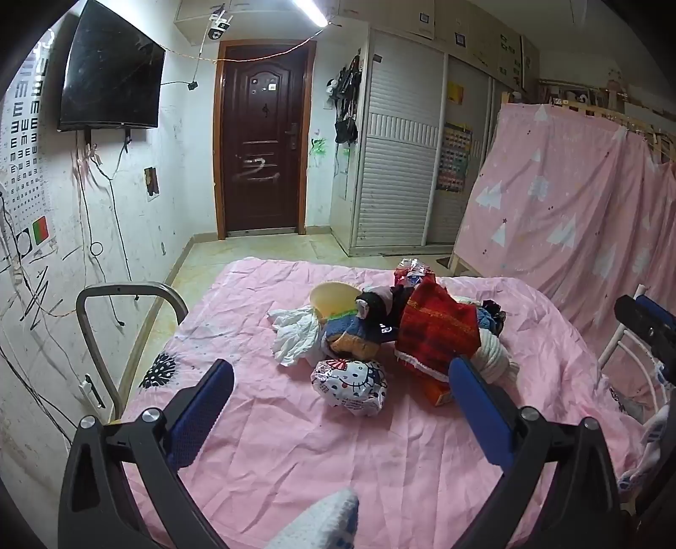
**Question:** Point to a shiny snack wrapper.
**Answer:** (412, 270)

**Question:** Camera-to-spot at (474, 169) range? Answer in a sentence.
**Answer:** The spot at (474, 169) has a depth from the camera of 2.136 metres.

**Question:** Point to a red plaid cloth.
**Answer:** (440, 330)

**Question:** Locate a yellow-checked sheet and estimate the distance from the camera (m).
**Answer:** I can't see the yellow-checked sheet here.

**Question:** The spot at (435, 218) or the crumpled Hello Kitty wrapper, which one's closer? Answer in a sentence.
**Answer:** Comparing how far the crumpled Hello Kitty wrapper and the spot at (435, 218) are from the camera, the nearer is the crumpled Hello Kitty wrapper.

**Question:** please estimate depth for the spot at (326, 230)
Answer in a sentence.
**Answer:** In this image, the depth of the spot at (326, 230) is roughly 2.686 metres.

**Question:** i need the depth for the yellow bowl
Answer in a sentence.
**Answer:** Relative to the camera, the yellow bowl sits at a depth of 0.269 metres.

